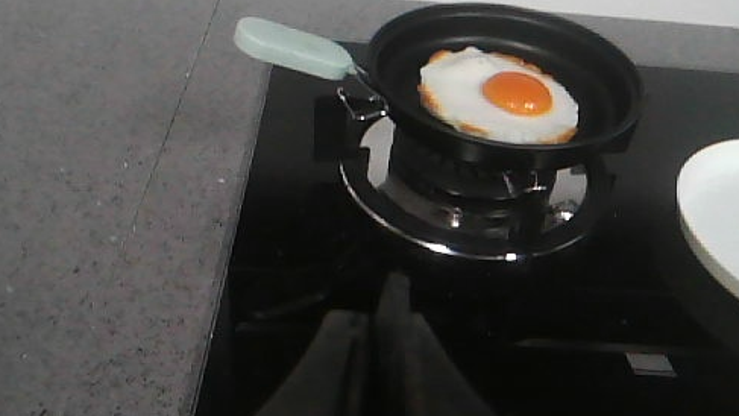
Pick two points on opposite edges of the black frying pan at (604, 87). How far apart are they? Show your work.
Actual span ≈ 22.3 cm
Edges: (235, 35), (638, 112)
Span in the image = √((638 − 235)² + (112 − 35)²) = 410 px
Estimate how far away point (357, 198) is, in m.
0.456
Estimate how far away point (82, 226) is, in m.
0.434
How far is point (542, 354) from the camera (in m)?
0.387
